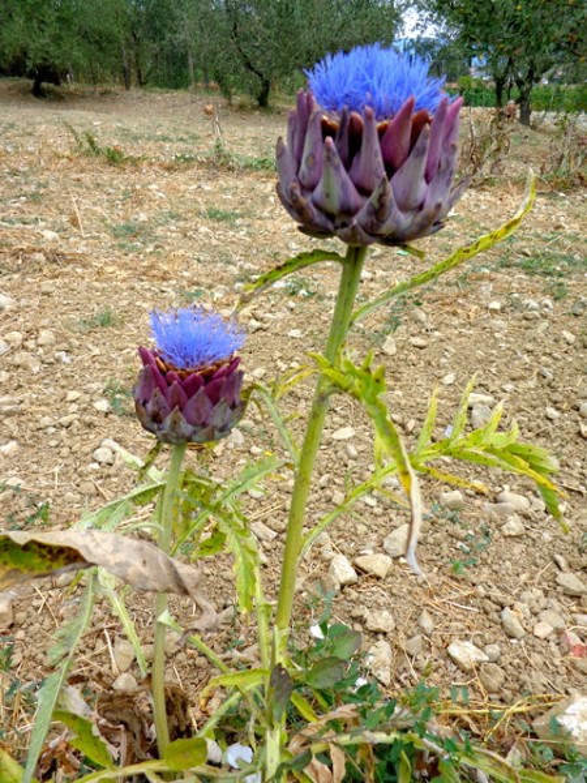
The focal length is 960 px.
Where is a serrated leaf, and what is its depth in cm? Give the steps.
Location: (455, 256)
Edges: (351, 324), (535, 200)
Apparent size = sqrt((535 - 351)^2 + (324 - 200)^2) = 222 px
Real size ≈ 15.4 cm
Depth = focal length * real size / apparent size = 960 * 15.4 / 222 = 66.6 cm
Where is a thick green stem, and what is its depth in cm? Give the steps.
Location: (313, 446)
Edges: (274, 662), (352, 251)
Apparent size = sqrt((352 - 274)^2 + (662 - 251)^2) = 418 px
Real size ≈ 30.3 cm
Depth = focal length * real size / apparent size = 960 * 30.3 / 418 = 69.6 cm
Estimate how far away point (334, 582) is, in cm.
95.1
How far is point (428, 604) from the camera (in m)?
0.938
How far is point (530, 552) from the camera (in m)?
1.006
